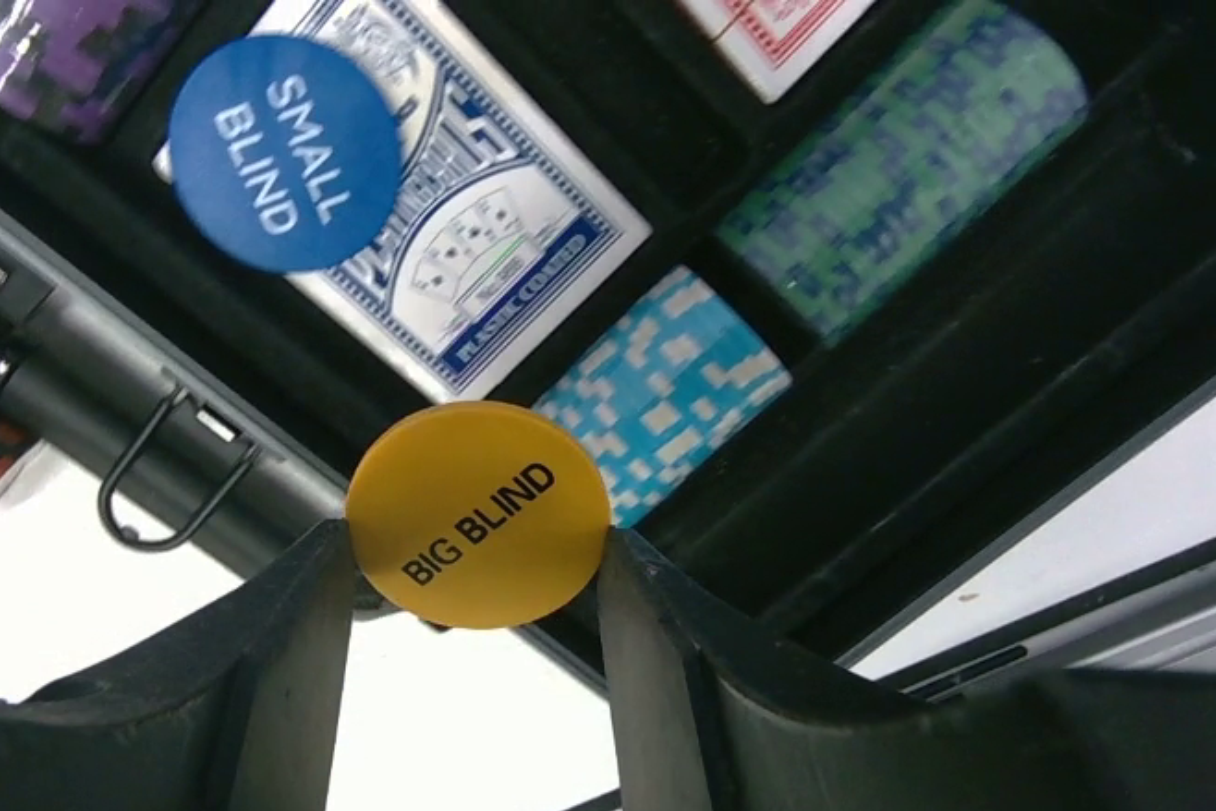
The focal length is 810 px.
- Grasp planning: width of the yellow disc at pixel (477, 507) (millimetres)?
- It's about 47 mm across.
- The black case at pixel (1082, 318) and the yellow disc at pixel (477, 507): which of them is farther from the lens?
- The more distant is the black case.
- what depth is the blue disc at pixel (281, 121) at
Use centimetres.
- Looks like 16.6 cm.
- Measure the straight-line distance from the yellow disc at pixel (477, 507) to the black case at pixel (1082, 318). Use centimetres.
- Looks like 16.4 cm.
